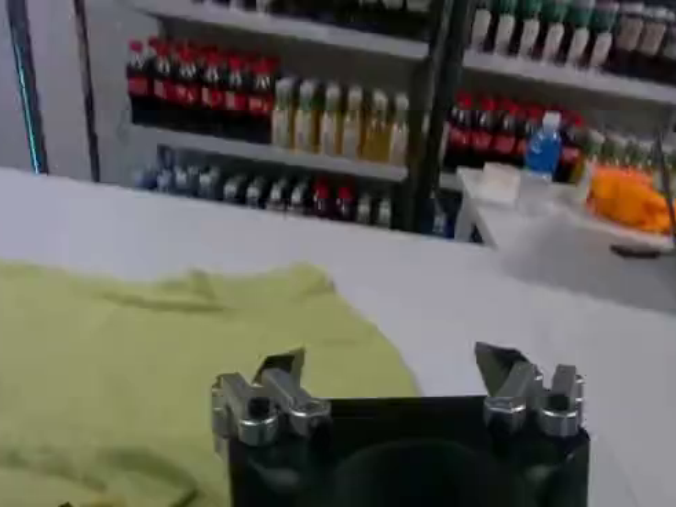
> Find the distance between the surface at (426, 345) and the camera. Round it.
Around 46 centimetres.
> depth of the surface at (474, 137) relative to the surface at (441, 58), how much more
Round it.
Around 19 centimetres.
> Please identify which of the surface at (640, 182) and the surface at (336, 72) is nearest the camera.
The surface at (640, 182).
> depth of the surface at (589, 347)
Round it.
Around 48 centimetres.
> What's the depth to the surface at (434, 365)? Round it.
Around 43 centimetres.
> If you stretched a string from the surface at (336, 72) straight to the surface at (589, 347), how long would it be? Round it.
Around 140 centimetres.
